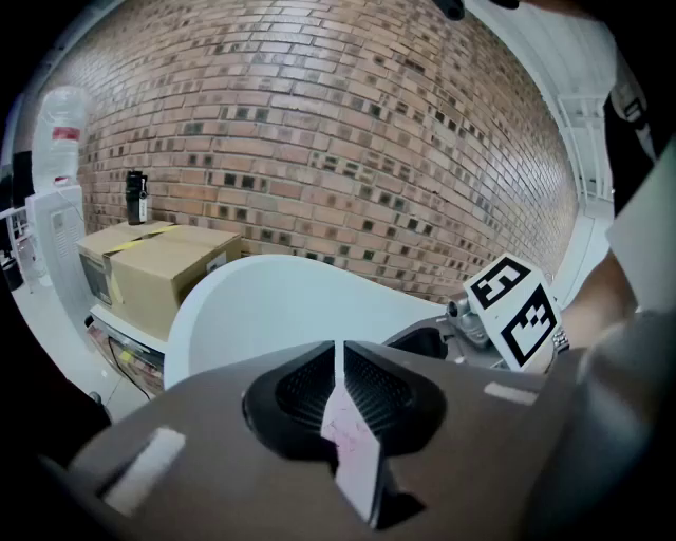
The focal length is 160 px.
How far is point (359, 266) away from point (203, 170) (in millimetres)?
738

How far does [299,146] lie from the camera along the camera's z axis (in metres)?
0.465

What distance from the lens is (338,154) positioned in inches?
19.54

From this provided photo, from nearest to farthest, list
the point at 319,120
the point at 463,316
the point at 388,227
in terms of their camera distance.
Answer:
the point at 463,316 < the point at 319,120 < the point at 388,227

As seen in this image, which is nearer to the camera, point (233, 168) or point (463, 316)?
point (463, 316)

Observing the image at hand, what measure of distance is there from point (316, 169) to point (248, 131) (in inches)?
11.22

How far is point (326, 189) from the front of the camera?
0.540m

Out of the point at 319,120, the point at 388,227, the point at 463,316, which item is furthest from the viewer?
the point at 388,227

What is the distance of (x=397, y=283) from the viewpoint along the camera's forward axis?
2.461ft

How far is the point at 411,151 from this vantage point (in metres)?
0.521

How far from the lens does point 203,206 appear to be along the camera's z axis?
0.479 m

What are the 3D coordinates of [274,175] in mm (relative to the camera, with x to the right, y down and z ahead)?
(-230, -314, 492)

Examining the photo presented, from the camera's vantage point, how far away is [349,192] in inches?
21.88

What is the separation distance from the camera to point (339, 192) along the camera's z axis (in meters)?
0.551

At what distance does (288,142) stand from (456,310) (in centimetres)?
64.0

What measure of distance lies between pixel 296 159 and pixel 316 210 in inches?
7.78

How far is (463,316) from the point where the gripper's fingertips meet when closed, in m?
0.121

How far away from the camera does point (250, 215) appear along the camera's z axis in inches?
20.93

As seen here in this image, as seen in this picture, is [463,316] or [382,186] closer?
[463,316]

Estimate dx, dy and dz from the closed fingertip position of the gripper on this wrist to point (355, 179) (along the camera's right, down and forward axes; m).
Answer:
(0.049, -0.369, 0.429)

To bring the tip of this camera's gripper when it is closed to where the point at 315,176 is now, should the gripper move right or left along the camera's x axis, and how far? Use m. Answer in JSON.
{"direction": "left", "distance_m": 0.095}

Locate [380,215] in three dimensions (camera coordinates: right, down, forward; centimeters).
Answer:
(16.2, -20.1, 60.7)

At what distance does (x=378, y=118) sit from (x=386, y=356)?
71.3cm

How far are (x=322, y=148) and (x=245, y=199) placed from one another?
32.9 centimetres

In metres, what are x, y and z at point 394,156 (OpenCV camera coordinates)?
(0.208, -0.416, 0.523)

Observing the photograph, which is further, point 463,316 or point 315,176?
point 315,176
